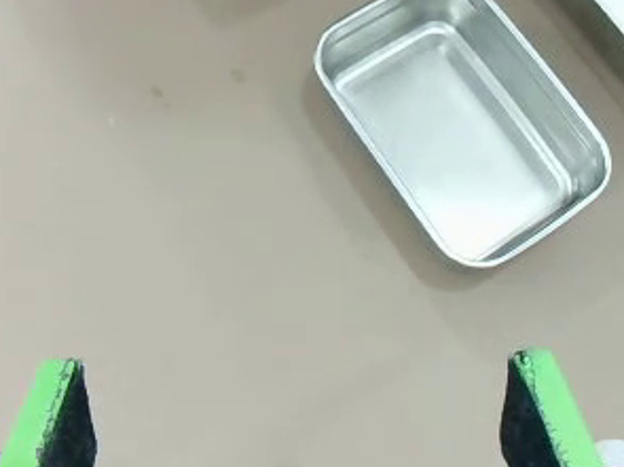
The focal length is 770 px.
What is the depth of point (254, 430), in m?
0.457
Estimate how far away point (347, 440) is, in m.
0.453
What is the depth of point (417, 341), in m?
0.470
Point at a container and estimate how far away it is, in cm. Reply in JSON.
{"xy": [487, 146], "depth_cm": 51.0}
